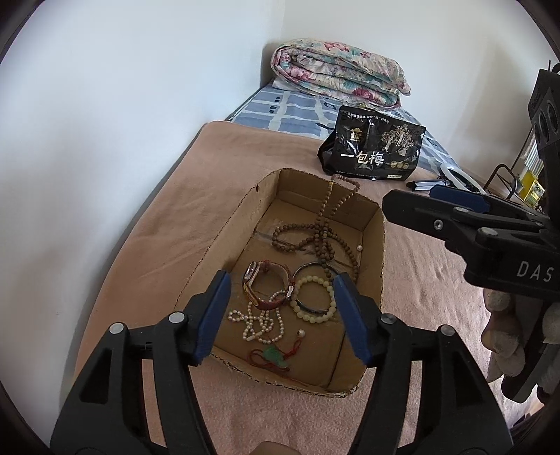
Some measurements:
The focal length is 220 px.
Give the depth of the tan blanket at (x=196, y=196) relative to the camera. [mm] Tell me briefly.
The z-distance from the camera to the tan blanket at (x=196, y=196) is 336 millimeters.
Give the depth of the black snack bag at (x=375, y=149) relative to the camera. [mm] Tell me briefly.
The z-distance from the camera to the black snack bag at (x=375, y=149) is 405 millimeters.
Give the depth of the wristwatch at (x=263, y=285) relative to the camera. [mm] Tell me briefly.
The z-distance from the camera to the wristwatch at (x=263, y=285) is 246 millimeters.
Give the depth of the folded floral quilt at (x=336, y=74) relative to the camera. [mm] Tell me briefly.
The z-distance from the camera to the folded floral quilt at (x=336, y=74) is 864 millimeters.
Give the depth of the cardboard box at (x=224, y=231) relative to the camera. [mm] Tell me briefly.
The z-distance from the camera to the cardboard box at (x=224, y=231) is 223 millimeters.
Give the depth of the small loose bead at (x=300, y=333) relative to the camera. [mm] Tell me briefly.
The z-distance from the camera to the small loose bead at (x=300, y=333) is 209 millimeters.
